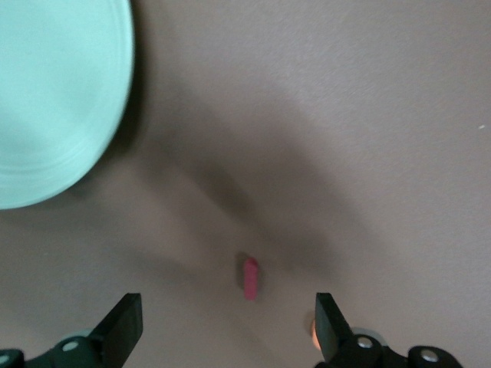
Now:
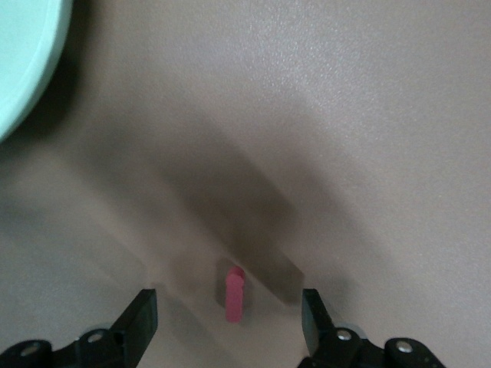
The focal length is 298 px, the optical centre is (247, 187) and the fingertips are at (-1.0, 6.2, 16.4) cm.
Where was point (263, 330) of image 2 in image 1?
[274, 304]
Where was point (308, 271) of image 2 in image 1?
[311, 258]
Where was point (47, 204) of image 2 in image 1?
[122, 206]
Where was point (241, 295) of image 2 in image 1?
[255, 280]
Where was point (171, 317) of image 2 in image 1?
[203, 297]
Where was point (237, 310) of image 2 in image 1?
[253, 291]
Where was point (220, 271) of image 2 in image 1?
[239, 260]
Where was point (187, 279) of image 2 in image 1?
[214, 266]
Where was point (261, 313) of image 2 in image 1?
[272, 292]
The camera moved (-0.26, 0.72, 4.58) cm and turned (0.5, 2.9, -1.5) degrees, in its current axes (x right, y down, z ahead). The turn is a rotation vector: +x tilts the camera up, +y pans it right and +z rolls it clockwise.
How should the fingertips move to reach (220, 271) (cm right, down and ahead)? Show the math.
Match in image 1: (239, 260)
Lens distortion: small
Without the rotation = (239, 260) rotated by (-0.5, -2.9, 1.5) degrees = (222, 263)
Parallax in y = 263 − 271 = -8 px, too small to triangulate
Depth by eye ≈ 15.4 cm
Right of the camera = (x − centre x) × depth ÷ focal length = (220 − 247) × 15.4 ÷ 298 = -1.4 cm
Down from the camera = (y − centre y) × depth ÷ focal length = (271 − 187) × 15.4 ÷ 298 = 4.3 cm
From the fingertips = (right, down, depth) − fingertips = (-1.4, 4.3, 15.4) − (-1.0, 6.2, 16.4) = (-0.4, -1.9, -1.0) cm
Between the fingers? no
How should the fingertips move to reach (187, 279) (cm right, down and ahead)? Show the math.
Match in image 1: (214, 266)
Lens distortion: small, but the point shifts too little to triangulate reliably
Depth by eye ≈ 15.6 cm
Right of the camera = (x − centre x) × depth ÷ focal length = (187 − 247) × 15.6 ÷ 298 = -3.1 cm
Down from the camera = (y − centre y) × depth ÷ focal length = (279 − 187) × 15.6 ÷ 298 = 4.8 cm
From the fingertips = (right, down, depth) − fingertips = (-3.1, 4.8, 15.6) − (-1.0, 6.2, 16.4) = (-2.1, -1.4, -0.8) cm
Between the fingers? maybe
